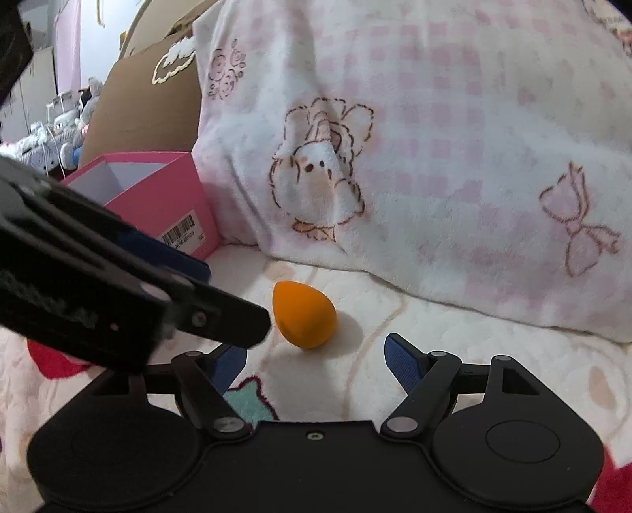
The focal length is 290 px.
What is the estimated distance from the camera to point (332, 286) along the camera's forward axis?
0.780 ft

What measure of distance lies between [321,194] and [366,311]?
99 millimetres

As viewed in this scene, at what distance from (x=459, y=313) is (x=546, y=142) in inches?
5.71

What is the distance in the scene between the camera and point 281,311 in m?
0.188

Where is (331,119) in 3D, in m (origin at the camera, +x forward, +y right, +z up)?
(0.223, 0.014, 0.128)

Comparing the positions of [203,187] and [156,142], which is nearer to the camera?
[203,187]

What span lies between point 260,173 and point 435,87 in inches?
6.56

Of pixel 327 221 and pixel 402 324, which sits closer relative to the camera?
pixel 402 324

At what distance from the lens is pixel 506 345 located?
17.3 cm

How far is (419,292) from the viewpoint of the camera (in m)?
0.214

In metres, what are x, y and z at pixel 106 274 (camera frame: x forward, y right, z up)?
(0.048, -0.041, 0.000)

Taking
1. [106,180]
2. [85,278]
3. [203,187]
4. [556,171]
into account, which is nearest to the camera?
[85,278]

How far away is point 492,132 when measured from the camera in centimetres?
16.2

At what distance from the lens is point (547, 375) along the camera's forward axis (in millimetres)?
147

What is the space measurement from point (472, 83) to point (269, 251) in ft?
0.748

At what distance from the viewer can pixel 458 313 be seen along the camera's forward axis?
20.0 cm

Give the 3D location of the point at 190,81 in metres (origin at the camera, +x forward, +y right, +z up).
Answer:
(0.355, -0.192, 0.296)

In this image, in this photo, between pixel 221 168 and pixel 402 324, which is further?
pixel 221 168

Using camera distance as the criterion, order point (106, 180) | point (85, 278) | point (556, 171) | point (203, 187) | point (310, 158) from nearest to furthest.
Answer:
point (85, 278) → point (556, 171) → point (310, 158) → point (203, 187) → point (106, 180)

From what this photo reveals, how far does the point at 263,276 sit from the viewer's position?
25.9 cm

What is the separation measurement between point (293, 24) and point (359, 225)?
0.219 metres

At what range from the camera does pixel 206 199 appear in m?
0.272

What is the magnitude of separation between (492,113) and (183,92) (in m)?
0.429
